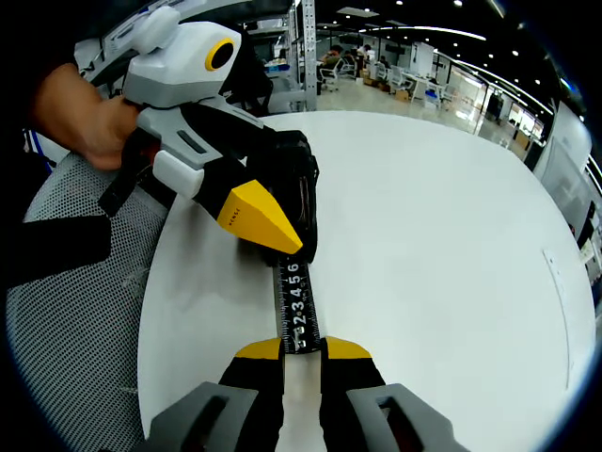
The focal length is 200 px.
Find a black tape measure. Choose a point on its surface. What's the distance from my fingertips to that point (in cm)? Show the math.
Where the fingertips would meet: at (309, 330), depth ≈ 12.5 cm
Black tape measure: at (299, 333), depth ≈ 10.9 cm
Forward = object depth − fingertip depth = 10.9 − 12.5 = -1.6 cm
Right of the fingertips ≈ -0.6 cm
Down from the fingertips ≈ -0.6 cm
Straight-line distance = √(forward² + right² + down²) = √((-1.6)² + (-0.6)² + (-0.6)²) = 1.8 cm
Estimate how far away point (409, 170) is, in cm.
23.6
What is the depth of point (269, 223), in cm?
10.8
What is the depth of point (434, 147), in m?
0.29
